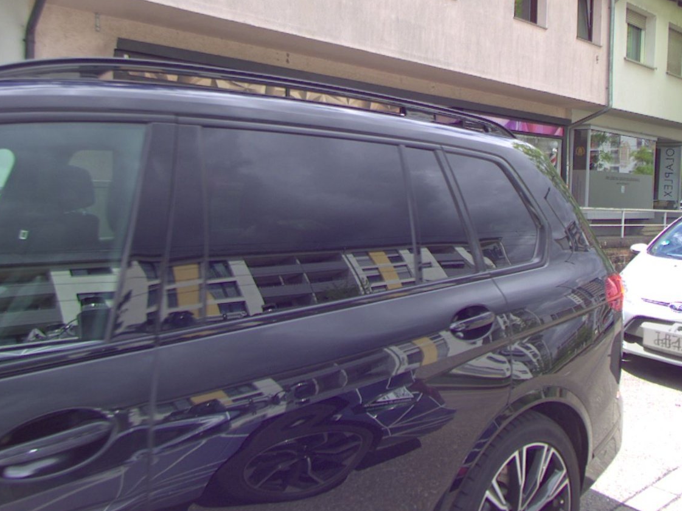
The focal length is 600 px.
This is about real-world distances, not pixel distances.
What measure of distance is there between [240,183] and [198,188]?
161mm

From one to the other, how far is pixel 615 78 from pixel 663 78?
2639 mm

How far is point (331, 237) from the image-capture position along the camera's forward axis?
2.41 m

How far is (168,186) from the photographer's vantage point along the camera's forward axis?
1462mm

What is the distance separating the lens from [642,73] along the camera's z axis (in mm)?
14669

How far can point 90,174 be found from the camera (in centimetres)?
217

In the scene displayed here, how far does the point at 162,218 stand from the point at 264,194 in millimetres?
325

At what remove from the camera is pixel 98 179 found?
2358mm

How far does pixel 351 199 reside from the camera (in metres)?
1.81

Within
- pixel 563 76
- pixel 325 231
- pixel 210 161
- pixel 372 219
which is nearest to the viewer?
pixel 210 161

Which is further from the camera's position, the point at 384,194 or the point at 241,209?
the point at 384,194

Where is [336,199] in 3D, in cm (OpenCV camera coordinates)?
(-2, -16, 176)

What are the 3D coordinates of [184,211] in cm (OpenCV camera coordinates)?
(-37, -10, 143)

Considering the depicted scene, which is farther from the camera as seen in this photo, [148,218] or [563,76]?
[563,76]

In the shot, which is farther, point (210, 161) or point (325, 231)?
point (325, 231)

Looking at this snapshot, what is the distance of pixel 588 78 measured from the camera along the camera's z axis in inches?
517

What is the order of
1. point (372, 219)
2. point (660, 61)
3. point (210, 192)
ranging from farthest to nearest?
point (660, 61) → point (372, 219) → point (210, 192)

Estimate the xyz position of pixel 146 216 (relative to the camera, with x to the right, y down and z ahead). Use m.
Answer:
(-0.45, -0.09, 1.41)

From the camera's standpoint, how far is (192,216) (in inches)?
63.7

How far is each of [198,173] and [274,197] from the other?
26cm

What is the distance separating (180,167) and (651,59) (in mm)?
16839

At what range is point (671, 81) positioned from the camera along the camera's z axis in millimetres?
15744

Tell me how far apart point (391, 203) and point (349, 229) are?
0.32 metres
